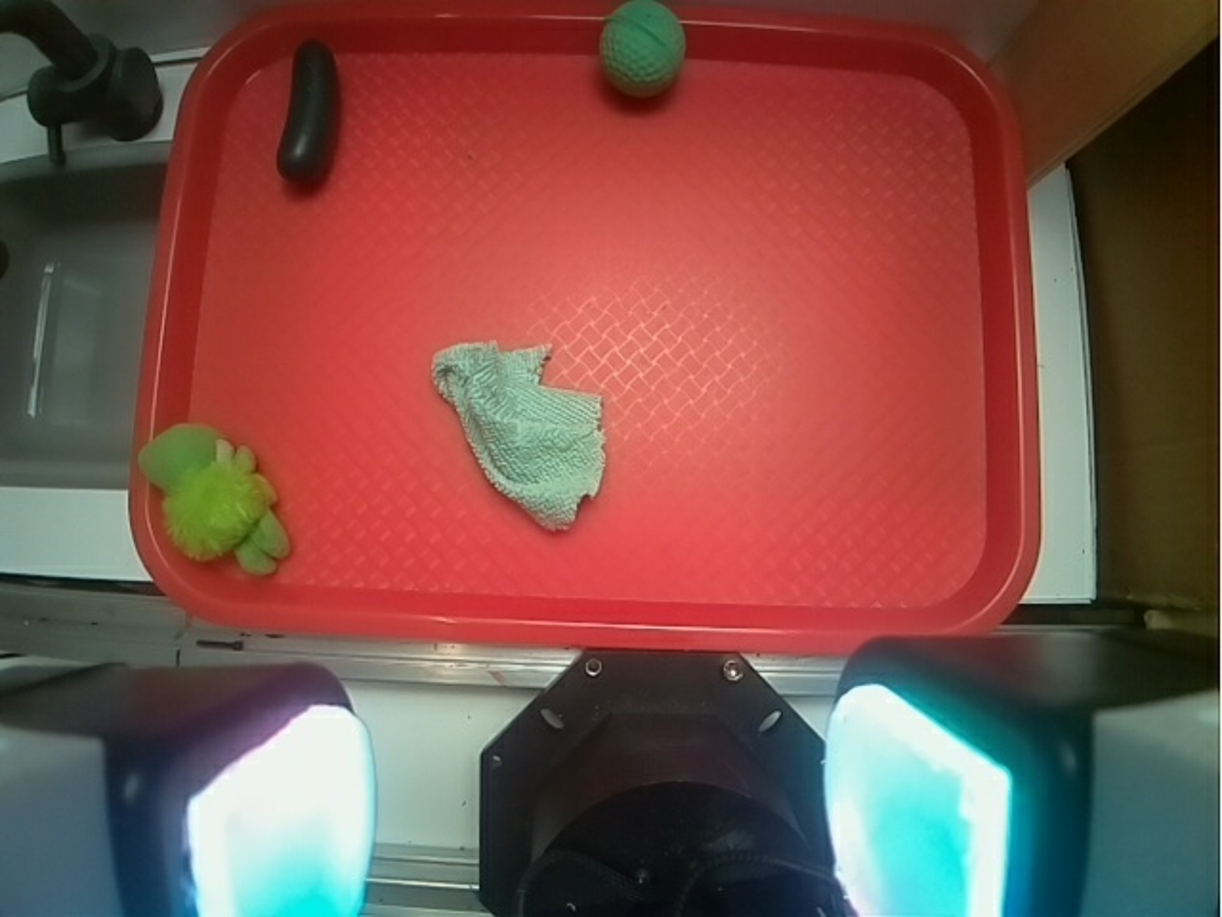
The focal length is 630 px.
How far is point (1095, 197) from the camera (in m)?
0.291
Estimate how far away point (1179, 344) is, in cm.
24.6
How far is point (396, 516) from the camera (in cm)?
29.4
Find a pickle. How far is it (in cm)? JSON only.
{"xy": [306, 113], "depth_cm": 29.6}
